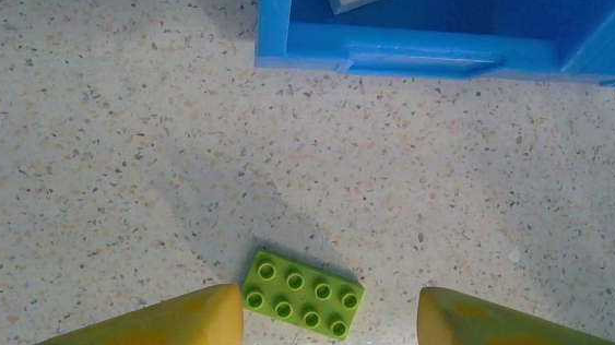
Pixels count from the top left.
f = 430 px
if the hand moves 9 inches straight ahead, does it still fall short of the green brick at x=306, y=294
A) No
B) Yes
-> A
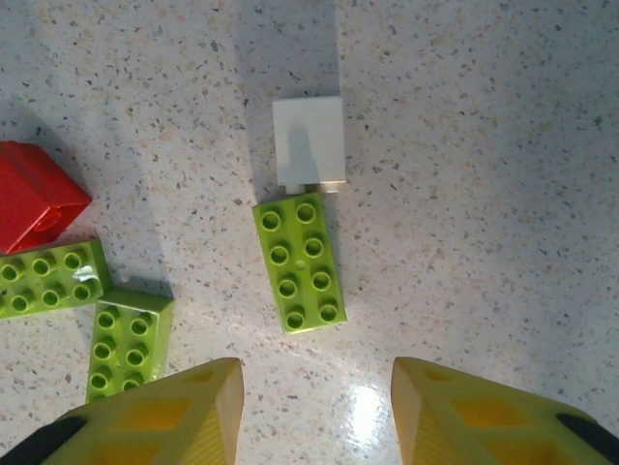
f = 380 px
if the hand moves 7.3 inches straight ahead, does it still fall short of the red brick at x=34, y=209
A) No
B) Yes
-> A
